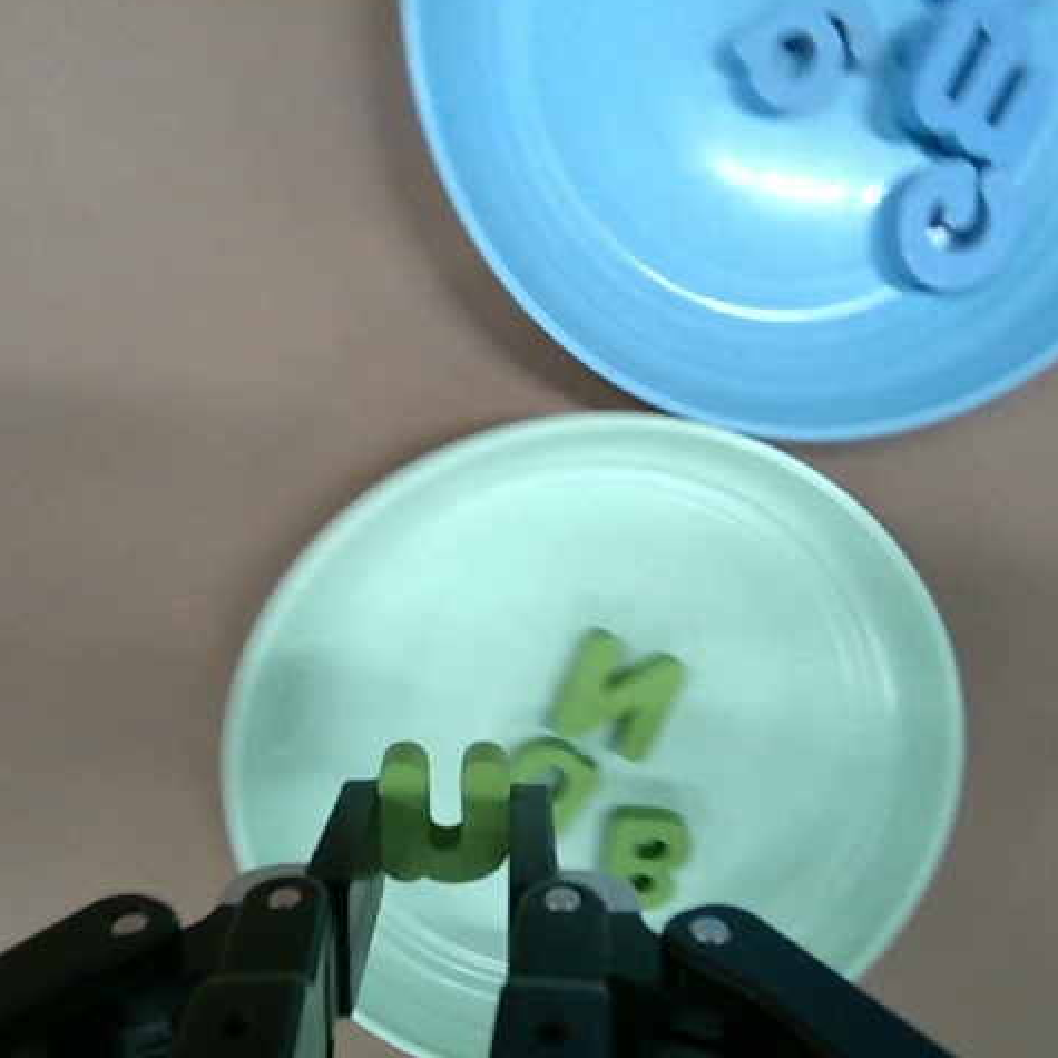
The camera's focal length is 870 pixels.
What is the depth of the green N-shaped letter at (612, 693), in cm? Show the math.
Actual size ≈ 2.9 cm
Edges: (571, 675), (665, 716)
Size in the image = √((665 - 571)² + (716 - 675)²) = 103 px
Distance from the camera = focal length × actual size / size in the image = 870 × 2.9 / 103 = 24.5 cm
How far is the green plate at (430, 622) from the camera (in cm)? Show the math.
Actual size ≈ 18.7 cm
Edges: (265, 608), (962, 732)
Size in the image = √((962 - 265)² + (732 - 608)²) = 708 px
Distance from the camera = focal length × actual size / size in the image = 870 × 18.7 / 708 = 23.0 cm
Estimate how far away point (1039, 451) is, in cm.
24.3
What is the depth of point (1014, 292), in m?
0.222
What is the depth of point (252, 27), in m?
0.208
